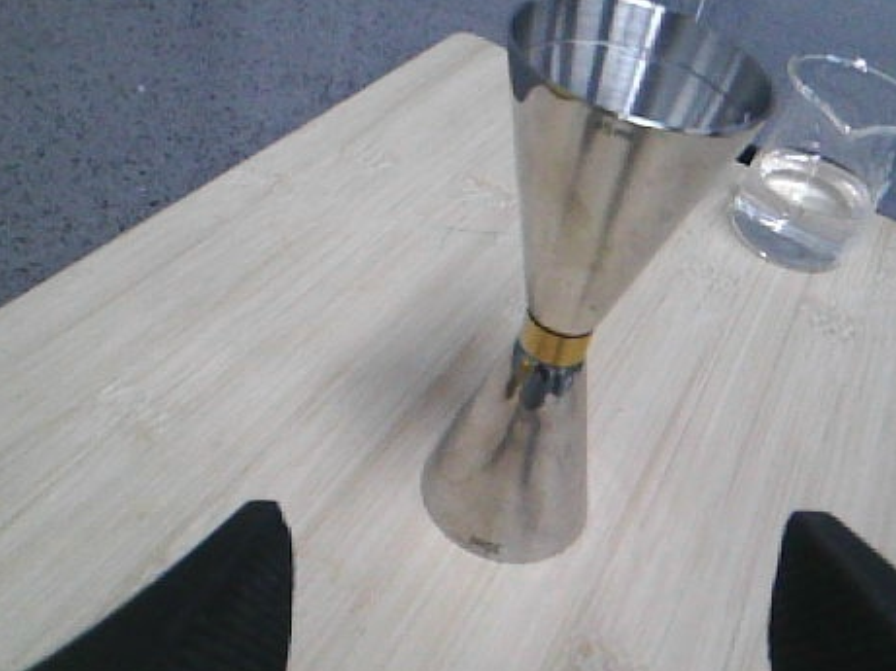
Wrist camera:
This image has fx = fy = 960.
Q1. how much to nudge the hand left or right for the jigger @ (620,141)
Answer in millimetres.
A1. 13 mm to the right

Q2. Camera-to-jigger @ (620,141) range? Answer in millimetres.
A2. About 148 mm

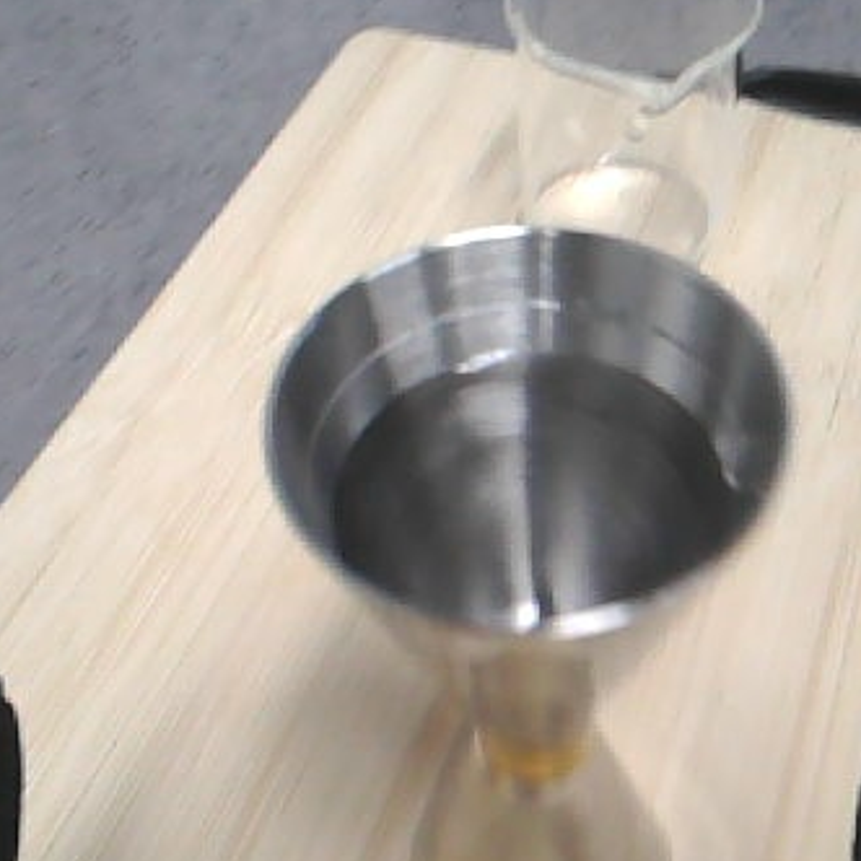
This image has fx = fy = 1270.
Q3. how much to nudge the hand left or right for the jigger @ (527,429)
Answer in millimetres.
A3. 9 mm to the right

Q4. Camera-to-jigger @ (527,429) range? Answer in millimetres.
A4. About 133 mm

